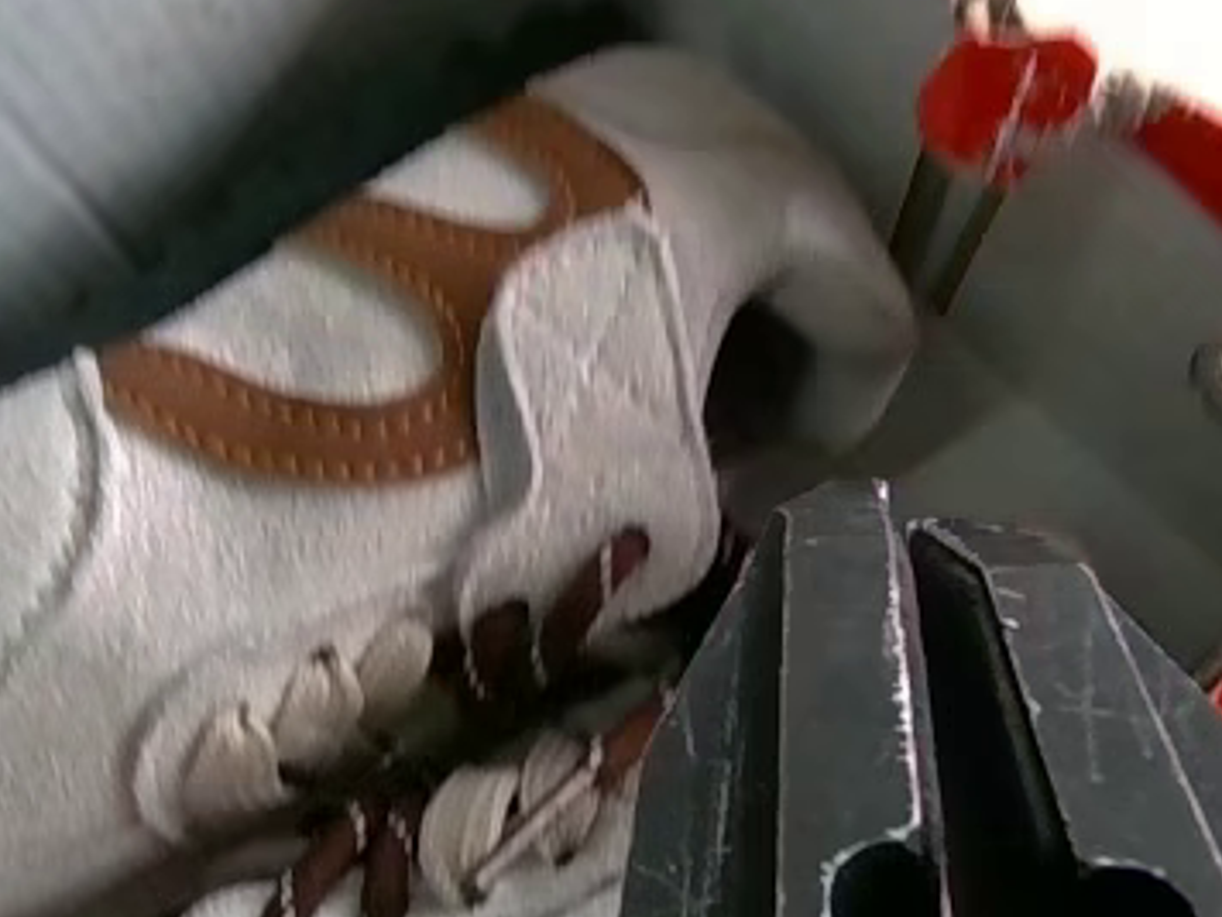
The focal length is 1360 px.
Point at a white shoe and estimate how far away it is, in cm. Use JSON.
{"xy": [49, 650], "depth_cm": 12.3}
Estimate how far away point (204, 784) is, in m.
0.133
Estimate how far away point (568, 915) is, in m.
0.145
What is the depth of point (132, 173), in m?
0.160
